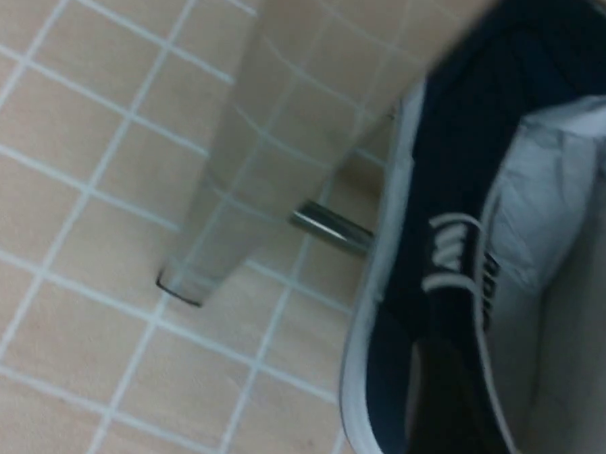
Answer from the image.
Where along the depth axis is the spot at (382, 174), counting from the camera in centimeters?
32.0

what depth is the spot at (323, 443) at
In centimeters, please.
27.7

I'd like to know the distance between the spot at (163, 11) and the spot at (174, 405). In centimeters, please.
19.1

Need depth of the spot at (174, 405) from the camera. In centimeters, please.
26.2

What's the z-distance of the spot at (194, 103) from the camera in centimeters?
30.0

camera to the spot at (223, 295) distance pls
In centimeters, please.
28.0

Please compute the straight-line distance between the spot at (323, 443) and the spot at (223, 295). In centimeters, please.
8.1

